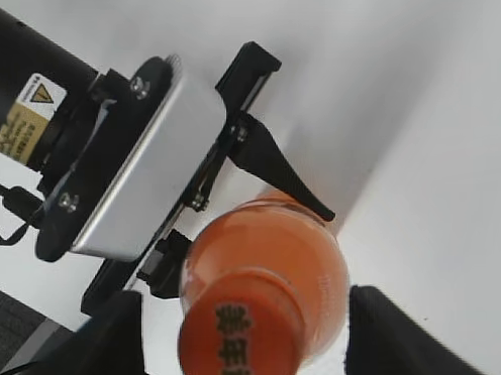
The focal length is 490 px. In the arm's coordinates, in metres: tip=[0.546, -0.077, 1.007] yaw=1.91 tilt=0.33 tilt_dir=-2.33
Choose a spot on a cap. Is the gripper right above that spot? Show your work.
Cap: at (240, 347)
Spot straight below the gripper: (246, 327)
Gap right in the image ~ 0.000 m
Gap up in the image ~ -0.001 m
Image right, in the arm's axes = (cos(yaw), sin(yaw)) = (cos(1.91), sin(1.91)) = (-0.333, 0.943)
Image up, in the arm's axes = (-sin(yaw), cos(yaw)) = (-0.943, -0.333)
Move = gap right * image right + gap up * image up = 0.000 * (-0.333, 0.943) + (-0.001) * (-0.943, -0.333) = (0.001, 0.000) m
Goal = tip + move = (0.546, -0.077) + (0.001, 0.000) = (0.547, -0.077) m
Distance to move = sqrt(0.001**2 + 0.000**2) = 0.001 m
Lined up (within 0.02 m)? 0.001 < 0.02, so yes
